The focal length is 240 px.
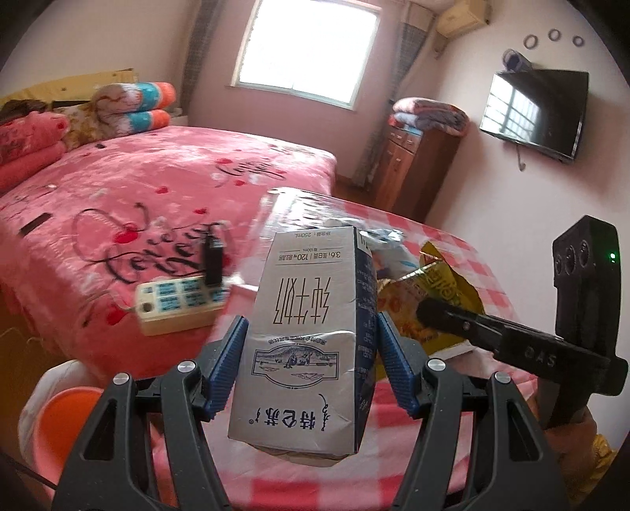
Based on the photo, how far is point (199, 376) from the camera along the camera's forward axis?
0.07 m

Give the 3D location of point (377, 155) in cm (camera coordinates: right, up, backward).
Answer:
(72.8, 111.0, -243.8)

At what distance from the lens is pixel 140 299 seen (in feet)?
0.97

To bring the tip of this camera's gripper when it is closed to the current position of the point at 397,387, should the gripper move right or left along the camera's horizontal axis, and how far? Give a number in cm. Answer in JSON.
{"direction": "right", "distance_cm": 3.3}

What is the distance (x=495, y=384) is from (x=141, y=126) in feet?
6.73

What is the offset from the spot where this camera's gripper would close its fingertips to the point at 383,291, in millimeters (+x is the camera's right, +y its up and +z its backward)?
(49, 11, -24)

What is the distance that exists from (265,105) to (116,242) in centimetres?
254.4

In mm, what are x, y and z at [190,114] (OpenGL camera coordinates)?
(-1497, 1752, -2346)

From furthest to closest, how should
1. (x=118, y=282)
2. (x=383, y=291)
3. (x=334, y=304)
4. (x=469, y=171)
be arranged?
1. (x=469, y=171)
2. (x=118, y=282)
3. (x=383, y=291)
4. (x=334, y=304)

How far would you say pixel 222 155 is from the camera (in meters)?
1.03

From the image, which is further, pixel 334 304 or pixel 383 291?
pixel 383 291

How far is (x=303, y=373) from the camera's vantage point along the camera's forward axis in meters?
0.09

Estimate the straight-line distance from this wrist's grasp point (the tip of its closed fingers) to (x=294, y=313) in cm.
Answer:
3.0

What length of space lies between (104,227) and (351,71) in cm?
276.9

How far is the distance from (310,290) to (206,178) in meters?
0.82

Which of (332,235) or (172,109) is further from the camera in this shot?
(172,109)

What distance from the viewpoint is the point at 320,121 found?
240.4 centimetres

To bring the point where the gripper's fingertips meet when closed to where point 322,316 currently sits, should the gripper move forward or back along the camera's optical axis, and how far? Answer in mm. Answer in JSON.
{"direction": "back", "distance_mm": 31}

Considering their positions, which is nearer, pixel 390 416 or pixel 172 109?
pixel 390 416

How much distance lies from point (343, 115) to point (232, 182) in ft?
6.98

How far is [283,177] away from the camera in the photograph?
2.986 feet

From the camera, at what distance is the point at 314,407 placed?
76mm

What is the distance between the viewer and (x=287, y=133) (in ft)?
8.18

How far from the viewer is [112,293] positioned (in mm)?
310

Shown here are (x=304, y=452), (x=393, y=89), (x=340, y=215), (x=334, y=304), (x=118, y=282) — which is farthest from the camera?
(x=393, y=89)

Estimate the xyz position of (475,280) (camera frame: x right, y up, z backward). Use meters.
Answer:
(0.382, -0.058, -0.467)

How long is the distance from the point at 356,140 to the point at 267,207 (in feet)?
7.92
